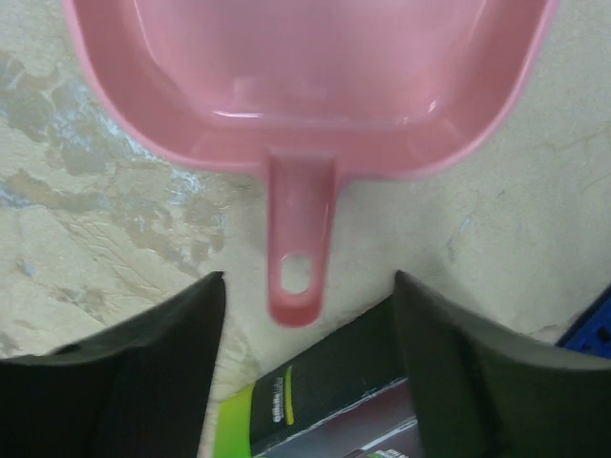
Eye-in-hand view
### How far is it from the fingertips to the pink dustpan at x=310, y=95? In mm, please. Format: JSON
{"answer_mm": 76}

